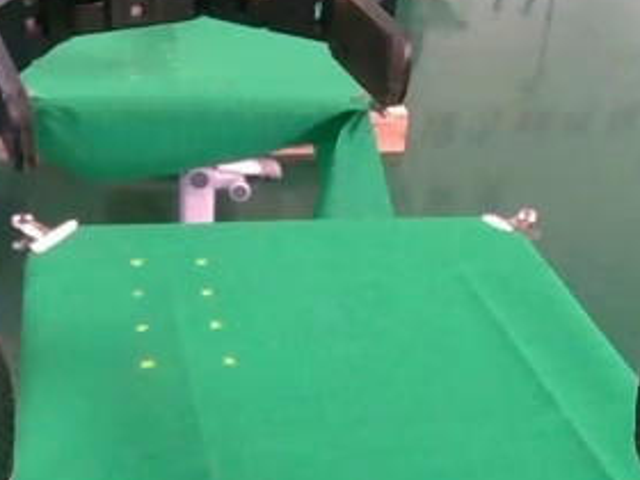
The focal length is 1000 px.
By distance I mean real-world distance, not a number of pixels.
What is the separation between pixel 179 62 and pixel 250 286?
2.232 feet

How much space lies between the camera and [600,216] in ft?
8.14

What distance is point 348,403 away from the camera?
0.88 meters

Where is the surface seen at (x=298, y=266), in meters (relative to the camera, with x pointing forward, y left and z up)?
(1.094, 0.025, -0.030)

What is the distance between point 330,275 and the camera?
1077 millimetres

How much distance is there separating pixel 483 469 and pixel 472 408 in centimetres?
8.0

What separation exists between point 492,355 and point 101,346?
14.62 inches

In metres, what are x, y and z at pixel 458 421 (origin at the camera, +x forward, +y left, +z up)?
(0.870, -0.120, -0.159)

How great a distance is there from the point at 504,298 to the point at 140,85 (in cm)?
72.7

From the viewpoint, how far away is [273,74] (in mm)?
1583

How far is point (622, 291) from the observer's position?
7.227ft

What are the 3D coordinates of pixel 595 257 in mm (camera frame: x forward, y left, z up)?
(2313, -625, -42)

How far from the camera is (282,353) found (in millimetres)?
945

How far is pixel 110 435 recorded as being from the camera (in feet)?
2.68

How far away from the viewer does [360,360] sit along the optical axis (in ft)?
3.09

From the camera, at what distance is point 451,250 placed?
1134 mm
